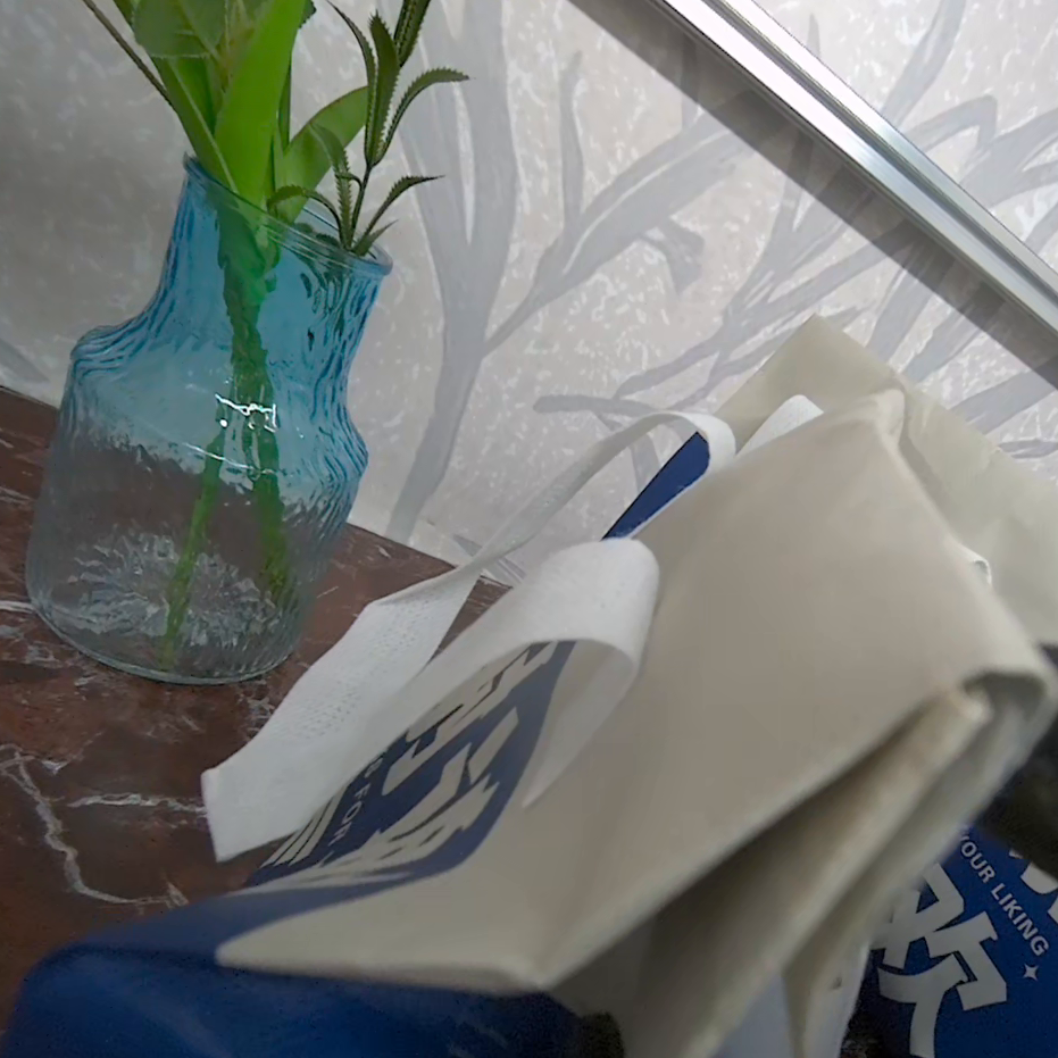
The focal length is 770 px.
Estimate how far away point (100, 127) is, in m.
0.446
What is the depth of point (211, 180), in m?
0.286
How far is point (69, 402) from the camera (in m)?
0.308
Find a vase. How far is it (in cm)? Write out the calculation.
Pixel: (205, 468)
Edge pixels: (118, 666), (294, 221)
Size in the image = sqrt((294 - 118)**2 + (666 - 221)**2) = 479 px
Actual size ~ 19.5 cm
Distance from the camera = focal length * actual size / size in the image = 770 * 19.5 / 479 = 31.3 cm
